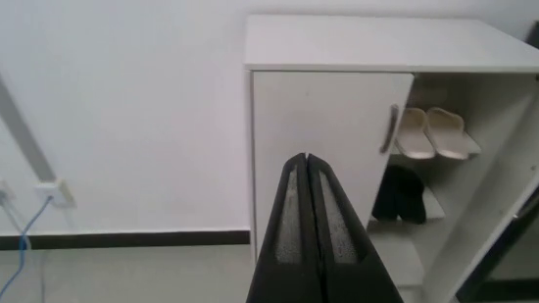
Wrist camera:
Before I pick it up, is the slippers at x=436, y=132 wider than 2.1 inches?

yep

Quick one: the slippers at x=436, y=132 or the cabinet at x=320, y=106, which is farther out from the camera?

The slippers is the more distant one.

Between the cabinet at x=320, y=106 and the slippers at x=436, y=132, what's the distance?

Best guess: 324 millimeters.

